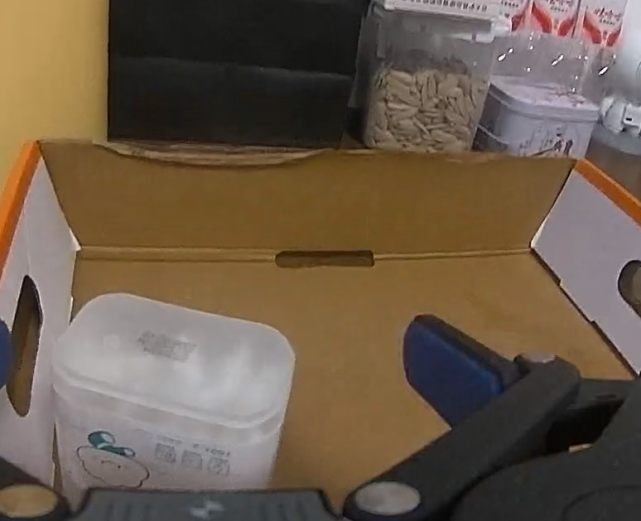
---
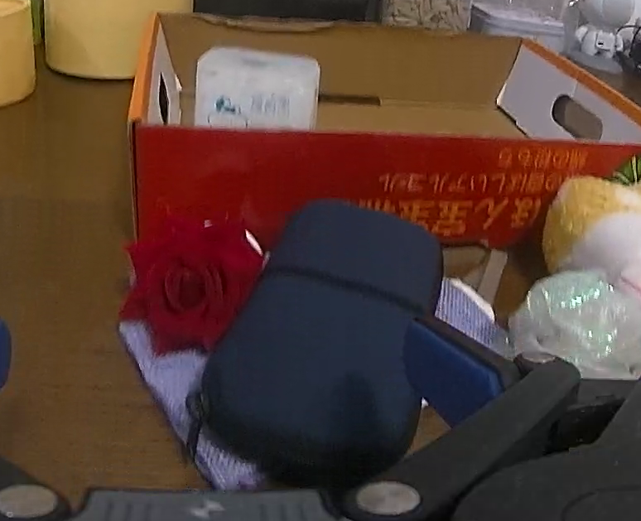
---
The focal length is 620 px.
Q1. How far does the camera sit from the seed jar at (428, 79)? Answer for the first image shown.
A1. 478 millimetres

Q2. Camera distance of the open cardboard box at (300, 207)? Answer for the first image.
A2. 338 millimetres

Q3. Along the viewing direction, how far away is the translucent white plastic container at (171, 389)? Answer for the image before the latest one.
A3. 154 millimetres

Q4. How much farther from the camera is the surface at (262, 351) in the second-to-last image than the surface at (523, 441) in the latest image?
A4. 89 millimetres

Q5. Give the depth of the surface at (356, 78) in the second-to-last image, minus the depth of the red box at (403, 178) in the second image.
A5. 215 millimetres

